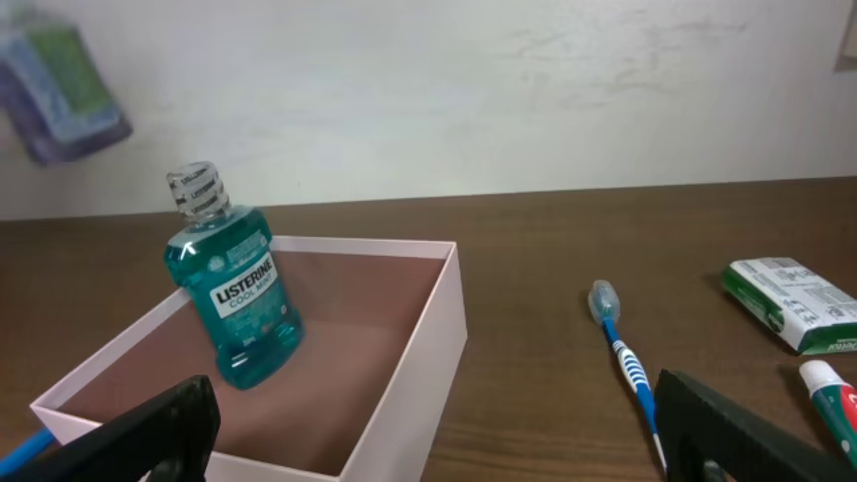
How far is the toothbrush at (623, 355) from me, looking through this camera? Answer in a sentence. The toothbrush at (623, 355) sits about 310 millimetres away.
In this wrist-cam shot, is the toothbrush at (623, 355) right of the fingers? Yes or no? Yes
